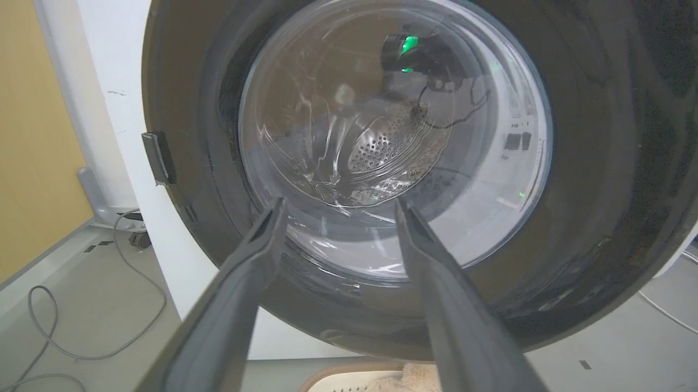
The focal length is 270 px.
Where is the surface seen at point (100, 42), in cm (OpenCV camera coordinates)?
(-25.9, -15.5, 26.8)

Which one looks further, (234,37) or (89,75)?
(89,75)

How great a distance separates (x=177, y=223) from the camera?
1.211 feet

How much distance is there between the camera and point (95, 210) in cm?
86.2

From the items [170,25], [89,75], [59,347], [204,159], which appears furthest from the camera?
[89,75]

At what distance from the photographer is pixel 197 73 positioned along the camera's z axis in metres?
0.27

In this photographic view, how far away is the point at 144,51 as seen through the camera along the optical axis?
0.25m

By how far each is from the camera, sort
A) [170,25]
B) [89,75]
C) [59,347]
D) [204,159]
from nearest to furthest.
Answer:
1. [170,25]
2. [204,159]
3. [59,347]
4. [89,75]

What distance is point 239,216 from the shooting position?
34.5 centimetres

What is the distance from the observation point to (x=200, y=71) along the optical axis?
0.889 ft

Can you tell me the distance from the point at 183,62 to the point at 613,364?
0.96 meters

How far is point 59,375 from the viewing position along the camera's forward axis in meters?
0.50

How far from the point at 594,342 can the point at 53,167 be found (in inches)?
59.03

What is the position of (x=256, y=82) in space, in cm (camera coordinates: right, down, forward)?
(-10.5, -12.5, 31.1)

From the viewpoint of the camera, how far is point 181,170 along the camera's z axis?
1.011 ft

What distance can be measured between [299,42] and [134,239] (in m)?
0.90

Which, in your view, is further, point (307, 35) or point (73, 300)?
point (73, 300)

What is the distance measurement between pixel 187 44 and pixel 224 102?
6.6 cm

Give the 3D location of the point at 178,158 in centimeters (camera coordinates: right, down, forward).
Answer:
(-19.1, -3.4, 30.2)

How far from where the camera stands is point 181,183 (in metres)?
0.31

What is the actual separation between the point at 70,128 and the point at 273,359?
89.9cm

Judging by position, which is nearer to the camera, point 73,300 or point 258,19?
point 258,19

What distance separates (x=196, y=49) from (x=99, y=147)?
2.840 ft
